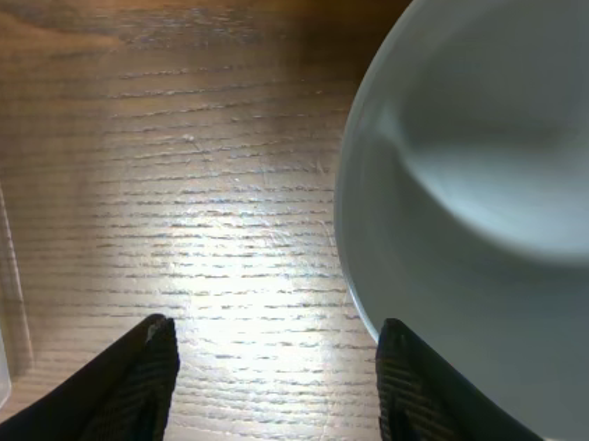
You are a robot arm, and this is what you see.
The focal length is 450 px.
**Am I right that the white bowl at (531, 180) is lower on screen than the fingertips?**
no

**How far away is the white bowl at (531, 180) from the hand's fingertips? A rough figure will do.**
9cm

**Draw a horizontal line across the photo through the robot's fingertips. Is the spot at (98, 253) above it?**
yes

